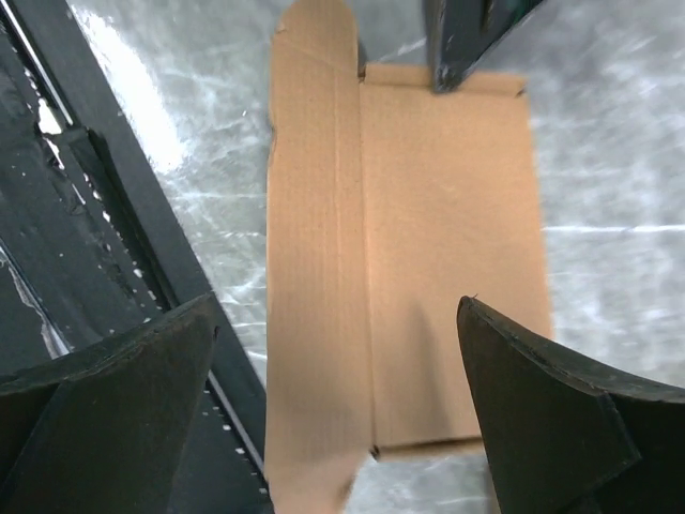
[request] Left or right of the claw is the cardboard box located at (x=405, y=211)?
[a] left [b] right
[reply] b
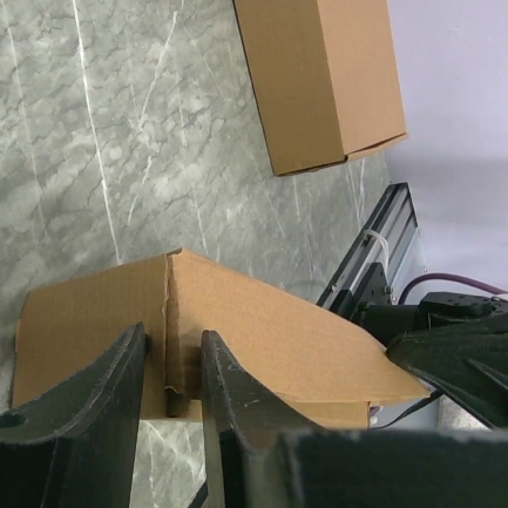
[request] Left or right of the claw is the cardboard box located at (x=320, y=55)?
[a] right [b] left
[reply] a
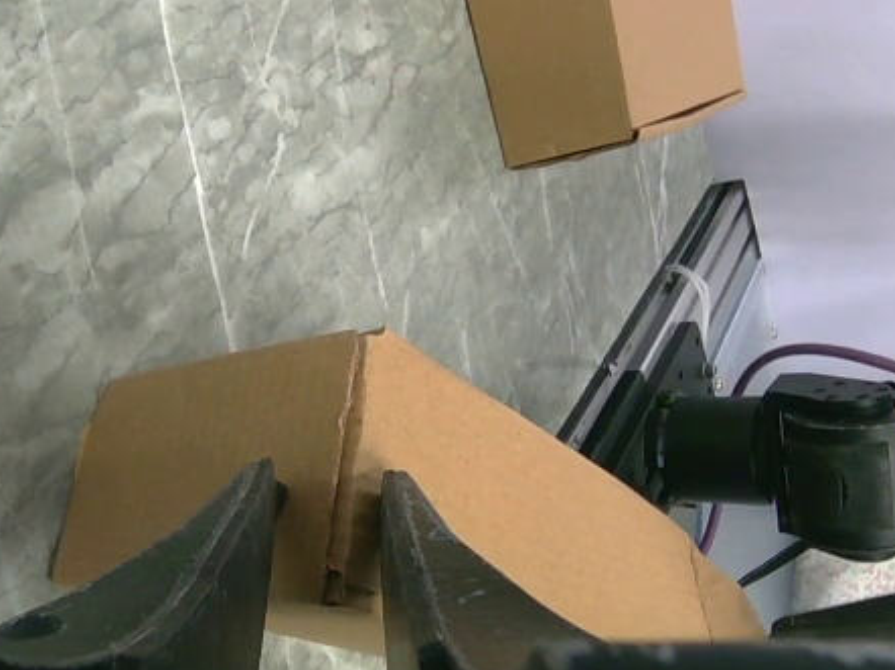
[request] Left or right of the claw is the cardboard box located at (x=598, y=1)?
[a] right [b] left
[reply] a
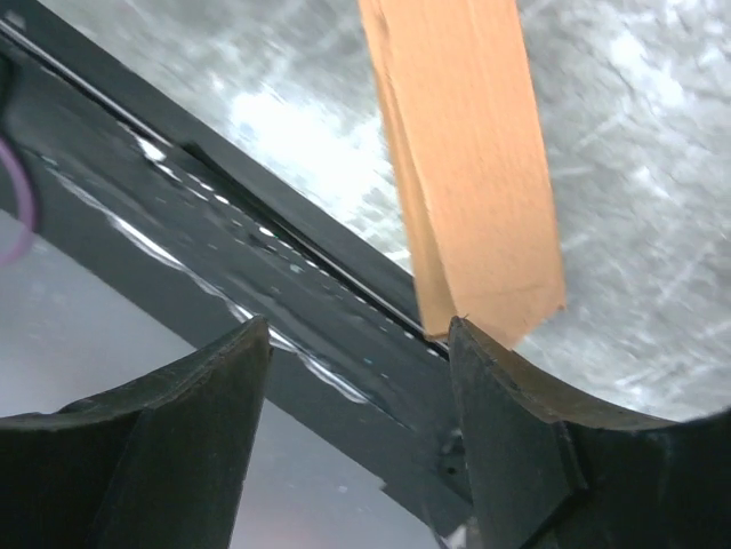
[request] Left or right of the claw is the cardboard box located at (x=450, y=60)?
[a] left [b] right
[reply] b
